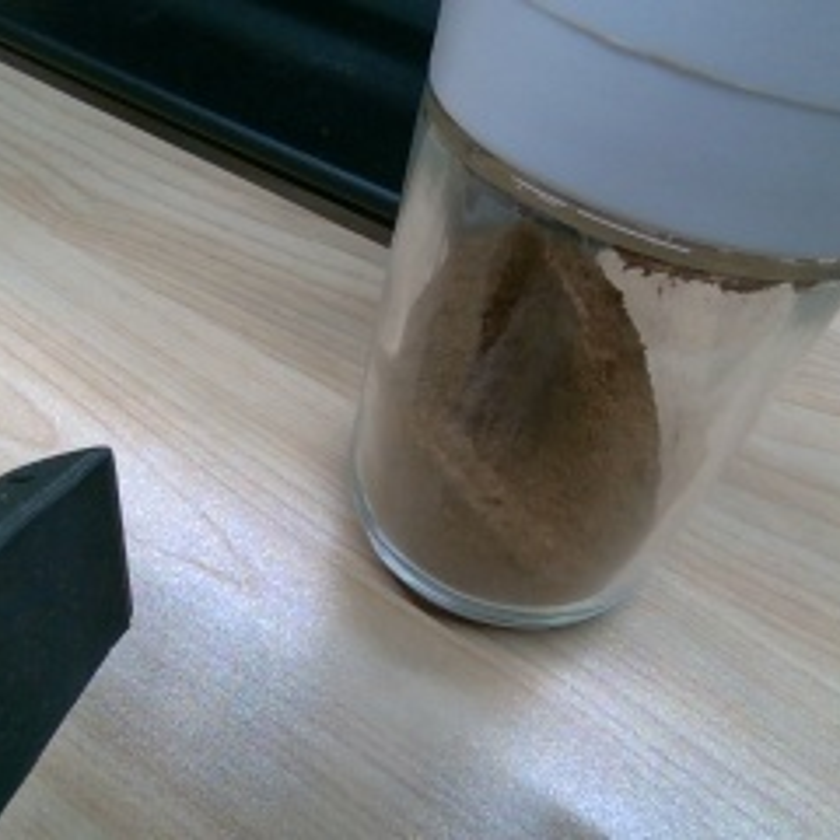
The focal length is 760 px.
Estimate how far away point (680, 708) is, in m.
0.132
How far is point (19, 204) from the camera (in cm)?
19.4
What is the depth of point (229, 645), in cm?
12.4
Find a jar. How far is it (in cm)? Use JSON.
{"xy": [663, 190], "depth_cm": 7.1}
